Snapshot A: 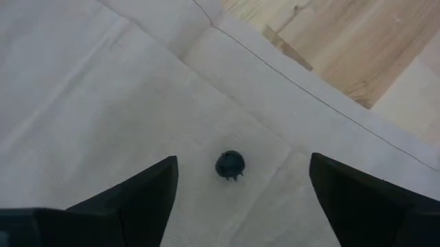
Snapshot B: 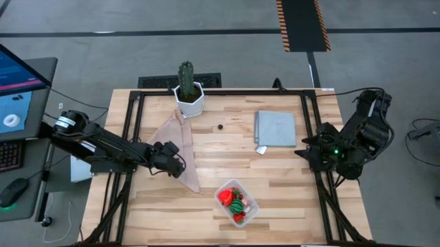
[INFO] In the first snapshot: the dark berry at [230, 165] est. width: 1.6 cm
